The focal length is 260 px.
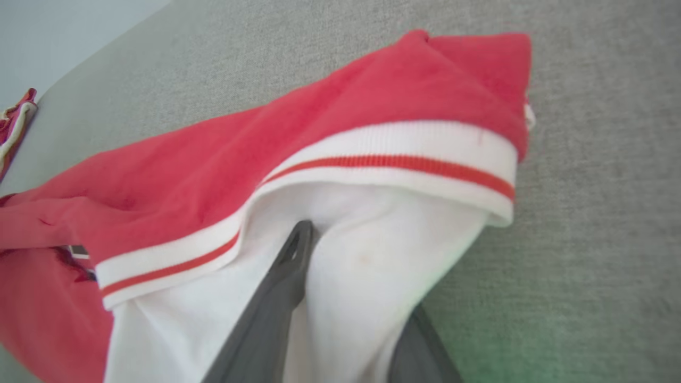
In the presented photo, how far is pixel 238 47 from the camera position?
166 mm

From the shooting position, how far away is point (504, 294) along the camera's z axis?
77 mm

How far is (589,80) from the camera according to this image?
0.084 meters

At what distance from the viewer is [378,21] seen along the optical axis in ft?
0.414

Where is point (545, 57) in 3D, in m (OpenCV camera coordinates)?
(0.076, -0.049, 0.091)

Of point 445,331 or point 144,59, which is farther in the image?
point 144,59

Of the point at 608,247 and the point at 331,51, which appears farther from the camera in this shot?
the point at 331,51

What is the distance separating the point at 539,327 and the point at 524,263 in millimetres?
18

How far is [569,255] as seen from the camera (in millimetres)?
74

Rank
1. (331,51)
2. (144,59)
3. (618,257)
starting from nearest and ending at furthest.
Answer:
(618,257) < (331,51) < (144,59)

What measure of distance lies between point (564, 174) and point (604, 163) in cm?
1.2

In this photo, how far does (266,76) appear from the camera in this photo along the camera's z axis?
144 millimetres

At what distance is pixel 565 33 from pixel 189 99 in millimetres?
197

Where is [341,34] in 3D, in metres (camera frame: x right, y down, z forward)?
(0.002, -0.080, 0.133)

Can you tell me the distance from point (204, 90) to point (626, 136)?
0.661ft

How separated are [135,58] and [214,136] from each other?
0.622ft

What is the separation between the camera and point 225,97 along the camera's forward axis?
153mm

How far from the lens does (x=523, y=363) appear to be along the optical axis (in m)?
0.072

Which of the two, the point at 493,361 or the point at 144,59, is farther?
the point at 144,59

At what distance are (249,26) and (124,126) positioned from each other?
0.122 metres

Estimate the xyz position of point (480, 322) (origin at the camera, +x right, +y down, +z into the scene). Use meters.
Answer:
(0.043, 0.040, 0.078)

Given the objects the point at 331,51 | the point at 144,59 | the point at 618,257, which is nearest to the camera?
the point at 618,257

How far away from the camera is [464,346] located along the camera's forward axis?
7.8cm
